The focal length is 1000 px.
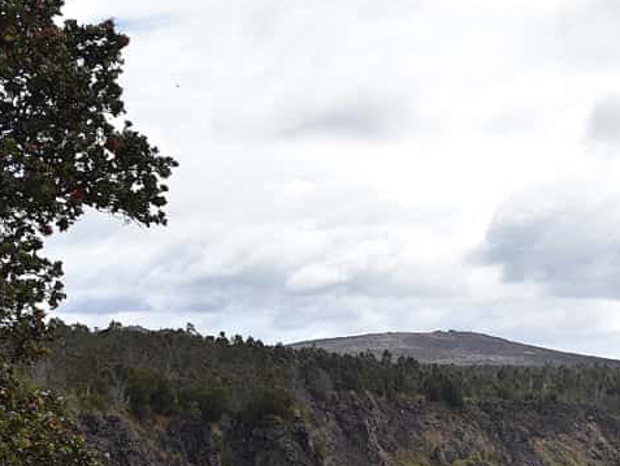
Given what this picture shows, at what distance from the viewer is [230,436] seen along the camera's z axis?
33.3 metres

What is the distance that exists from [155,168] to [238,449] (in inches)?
999

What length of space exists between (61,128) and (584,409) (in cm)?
4961

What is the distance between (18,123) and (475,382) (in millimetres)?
47984

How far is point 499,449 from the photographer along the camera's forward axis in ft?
150

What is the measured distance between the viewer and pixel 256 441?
33.2 meters

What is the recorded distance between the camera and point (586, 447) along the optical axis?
1998 inches

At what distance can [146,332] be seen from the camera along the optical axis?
134 feet

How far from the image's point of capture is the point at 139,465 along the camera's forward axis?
2897 centimetres

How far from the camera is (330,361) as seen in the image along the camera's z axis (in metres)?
43.7

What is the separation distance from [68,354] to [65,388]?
3.04m

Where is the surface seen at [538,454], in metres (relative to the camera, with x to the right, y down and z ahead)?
(11.12, 10.77, 47.16)

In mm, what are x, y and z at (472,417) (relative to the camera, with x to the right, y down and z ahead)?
(7779, 8815, 46750)

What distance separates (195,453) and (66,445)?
24912mm

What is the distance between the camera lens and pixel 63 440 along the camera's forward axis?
7616 mm

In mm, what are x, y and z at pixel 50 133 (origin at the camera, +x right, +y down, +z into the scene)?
(-2132, -794, 8475)

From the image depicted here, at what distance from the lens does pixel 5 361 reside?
774cm
